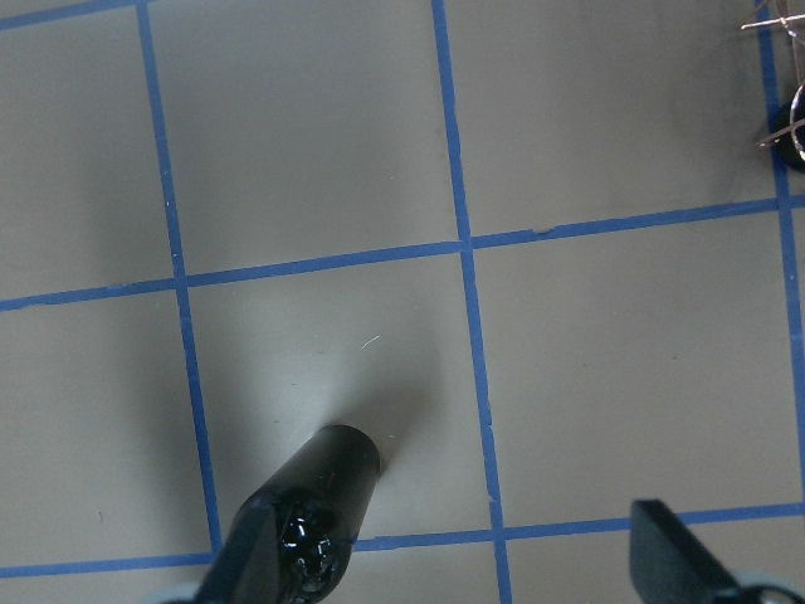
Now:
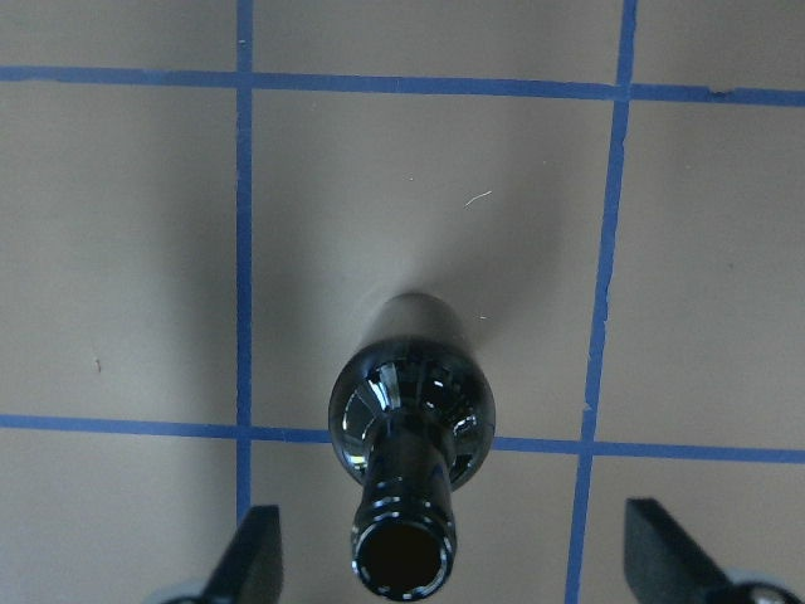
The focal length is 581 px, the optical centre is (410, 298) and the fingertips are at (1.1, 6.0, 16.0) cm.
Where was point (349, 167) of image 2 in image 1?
[267, 335]
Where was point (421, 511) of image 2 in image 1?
out of view
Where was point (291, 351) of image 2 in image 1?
[245, 485]
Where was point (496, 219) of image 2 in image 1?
[387, 357]
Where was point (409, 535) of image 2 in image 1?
out of view
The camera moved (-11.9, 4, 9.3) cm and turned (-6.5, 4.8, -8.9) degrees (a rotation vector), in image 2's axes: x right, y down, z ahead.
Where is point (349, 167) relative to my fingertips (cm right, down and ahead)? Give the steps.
Match in image 1: (267, 335)
Lens distortion: small
Corrected for the turn = (267, 335) rotated by (6.5, -4.8, 8.9) degrees = (215, 242)
Disparity in x = 215 - 349 = -134 px
Pixels from centre = 215 - 410 = -195 px
Depth = (focal length × move right - pixels from centre × move ahead) / disparity = (581 × (-11.9) - (-195) × 9.3) / (-134) = (-6913.9 - (-1813.5)) / (-134) = -5100.4 / (-134) = 38.1 cm
Right of the camera = (x - centre x) × depth / focal length = (349 - 410) × 38.1 / 581 = -4.0 cm
Down from the camera = (y - centre y) × depth / focal length = (167 - 298) × 38.1 / 581 = -8.6 cm
From the fingertips = (right, down, depth) - fingertips = (-4.0, -8.6, 38.1) - (1.1, 6.0, 16.0) = (-5.1, -14.6, 22.1) cm
Would the fingertips close on that exact spot? no
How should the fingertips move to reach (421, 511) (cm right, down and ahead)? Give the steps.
Match in image 1: out of view, so can't triangulate
Depth by eye ≈ 15.8 cm
Right of the camera = (x - centre x) × depth / focal length = (421 - 410) × 15.8 / 581 = 0.3 cm
Down from the camera = (y - centre y) × depth / focal length = (511 - 298) × 15.8 / 581 = 5.8 cm
From the fingertips = (right, down, depth) - fingertips = (0.3, 5.8, 15.8) - (1.1, 6.0, 16.0) = (-0.8, -0.2, -0.2) cm
Would the fingertips close on that exact spot? yes
